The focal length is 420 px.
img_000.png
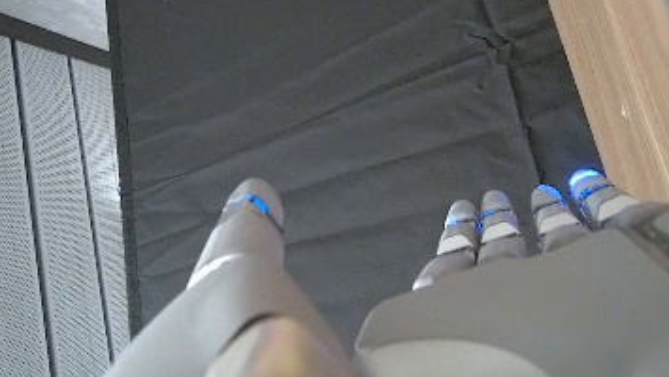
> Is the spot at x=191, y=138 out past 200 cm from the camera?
No
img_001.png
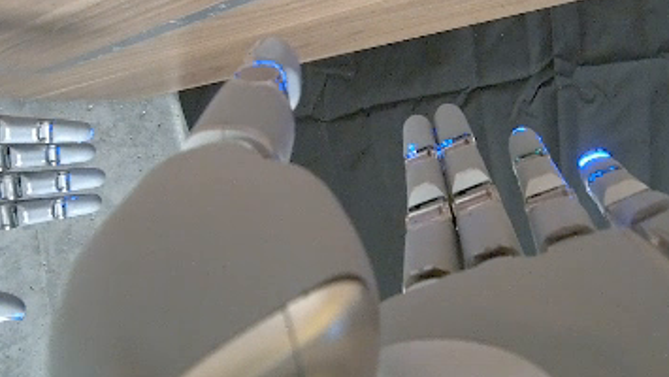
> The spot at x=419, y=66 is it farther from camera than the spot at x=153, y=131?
No
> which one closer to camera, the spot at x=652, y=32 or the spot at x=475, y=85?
spot at x=652, y=32
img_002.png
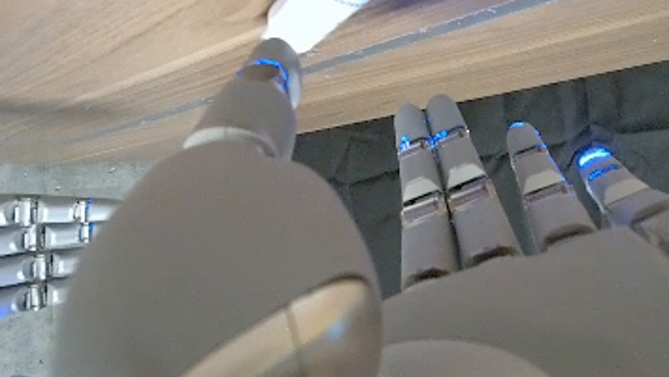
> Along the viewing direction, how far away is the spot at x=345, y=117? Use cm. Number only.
54.2
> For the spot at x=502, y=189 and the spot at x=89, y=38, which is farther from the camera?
spot at x=502, y=189
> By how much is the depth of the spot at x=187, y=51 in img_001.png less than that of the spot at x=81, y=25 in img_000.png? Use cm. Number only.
119.1
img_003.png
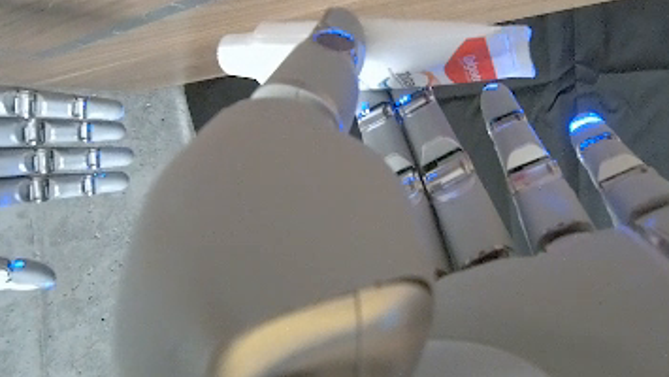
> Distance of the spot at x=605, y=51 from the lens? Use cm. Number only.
46.1
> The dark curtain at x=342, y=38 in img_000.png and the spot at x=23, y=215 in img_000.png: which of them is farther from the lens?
spot at x=23, y=215 in img_000.png
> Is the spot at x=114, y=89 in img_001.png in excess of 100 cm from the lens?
No
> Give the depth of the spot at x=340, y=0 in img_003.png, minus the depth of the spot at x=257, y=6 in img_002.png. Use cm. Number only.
16.4
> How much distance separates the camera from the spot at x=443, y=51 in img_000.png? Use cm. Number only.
61.5
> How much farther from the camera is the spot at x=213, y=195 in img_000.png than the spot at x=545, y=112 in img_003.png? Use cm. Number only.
29.2
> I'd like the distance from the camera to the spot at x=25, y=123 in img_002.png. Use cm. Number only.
41.8
